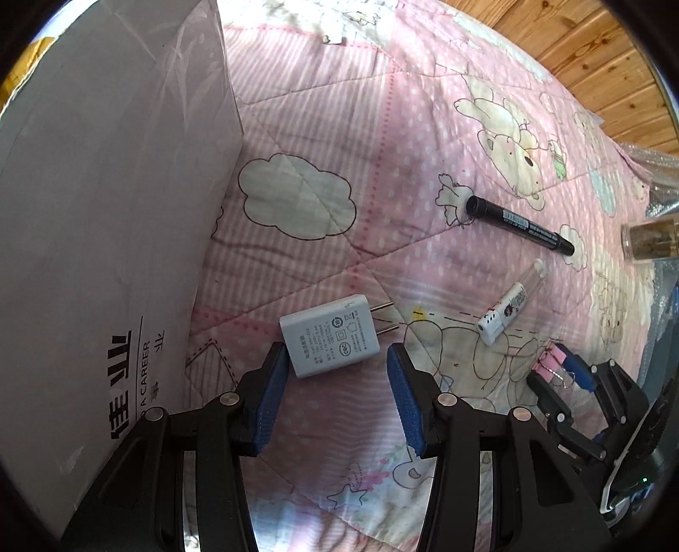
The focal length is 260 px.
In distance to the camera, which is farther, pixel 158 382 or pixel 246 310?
pixel 246 310

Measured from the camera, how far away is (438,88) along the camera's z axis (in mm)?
154

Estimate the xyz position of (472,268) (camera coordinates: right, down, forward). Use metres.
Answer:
(0.087, -0.008, 0.151)

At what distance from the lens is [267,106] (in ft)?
0.435

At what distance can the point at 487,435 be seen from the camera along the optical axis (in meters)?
0.062

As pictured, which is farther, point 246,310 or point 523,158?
point 523,158

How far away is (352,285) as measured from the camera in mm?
138

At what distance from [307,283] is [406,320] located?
5.9 centimetres

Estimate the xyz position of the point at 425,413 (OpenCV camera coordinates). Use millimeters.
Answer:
(29, 42, 72)

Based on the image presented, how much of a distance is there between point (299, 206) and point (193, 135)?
0.073m

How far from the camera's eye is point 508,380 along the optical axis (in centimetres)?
15.5

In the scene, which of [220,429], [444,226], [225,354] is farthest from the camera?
[444,226]

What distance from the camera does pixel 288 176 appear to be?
13.4cm

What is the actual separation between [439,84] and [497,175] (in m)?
0.087

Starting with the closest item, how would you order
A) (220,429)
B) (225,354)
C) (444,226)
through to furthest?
(220,429), (225,354), (444,226)

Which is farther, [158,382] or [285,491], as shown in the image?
[285,491]

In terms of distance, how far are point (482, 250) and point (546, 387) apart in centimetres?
12.4

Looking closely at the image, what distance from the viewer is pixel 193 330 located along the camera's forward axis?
4.83 inches

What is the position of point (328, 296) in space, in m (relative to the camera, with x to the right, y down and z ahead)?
(-0.004, 0.008, 0.136)

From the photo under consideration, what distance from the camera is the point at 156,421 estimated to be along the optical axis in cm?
6.1

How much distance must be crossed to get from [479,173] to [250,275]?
16.6cm

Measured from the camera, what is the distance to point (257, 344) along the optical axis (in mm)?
129

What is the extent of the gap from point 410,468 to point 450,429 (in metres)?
0.116
